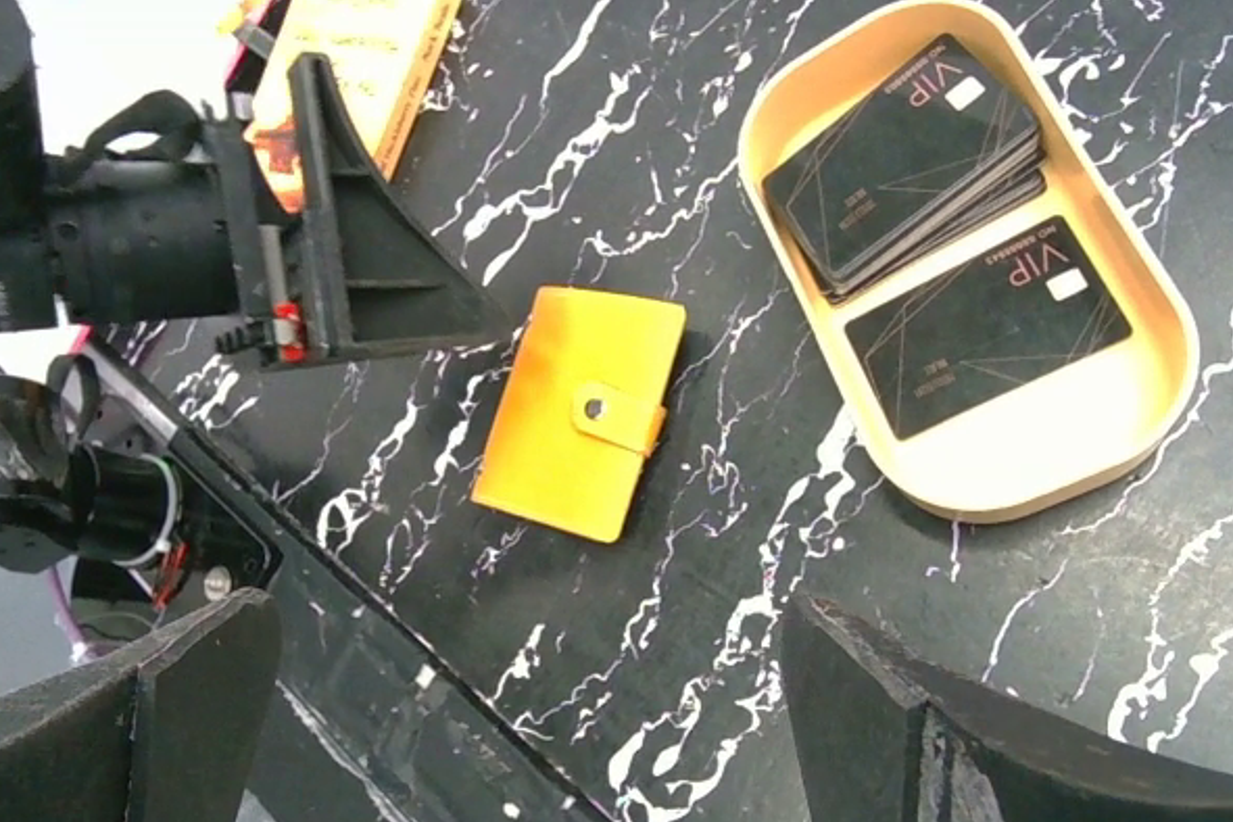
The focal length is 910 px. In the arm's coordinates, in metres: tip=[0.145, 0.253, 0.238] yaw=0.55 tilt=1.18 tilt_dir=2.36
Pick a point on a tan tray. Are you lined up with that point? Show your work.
Tan tray: at (1052, 439)
Going straight down, the gripper lands at: (841, 673)
Offset right in the picture ≈ 0.081 m
Offset up in the picture ≈ 0.077 m
Picture right, in the arm's axes = (cos(yaw), sin(yaw)) = (cos(0.55), sin(0.55)) = (0.853, 0.523)
Picture up, in the arm's axes = (-sin(yaw), cos(yaw)) = (-0.523, 0.853)
Move = offset right * picture right + offset up * picture up = 0.081 * (0.853, 0.523) + 0.077 * (-0.523, 0.853) = (0.029, 0.108) m
New position = tip + move = (0.145, 0.253) + (0.029, 0.108) = (0.174, 0.361) m
Length of the move = sqrt(0.029^2 + 0.108^2) = 0.112 m
Lined up (within 0.02 m)? 0.112 >= 0.02, so no
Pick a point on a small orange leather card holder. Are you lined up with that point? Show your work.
Small orange leather card holder: at (578, 414)
Going straight down, the gripper lands at: (841, 673)
Offset right in the picture ≈ -0.095 m
Offset up in the picture ≈ 0.111 m
Picture right, in the arm's axes = (cos(yaw), sin(yaw)) = (cos(0.55), sin(0.55)) = (0.853, 0.523)
Picture up, in the arm's axes = (-sin(yaw), cos(yaw)) = (-0.523, 0.853)
Move = offset right * picture right + offset up * picture up = -0.095 * (0.853, 0.523) + 0.111 * (-0.523, 0.853) = (-0.139, 0.045) m
New position = tip + move = (0.145, 0.253) + (-0.139, 0.045) = (0.006, 0.298) m
Length of the move = sqrt((-0.139)^2 + 0.045^2) = 0.146 m
Lined up (within 0.02 m)? 0.146 >= 0.02, so no
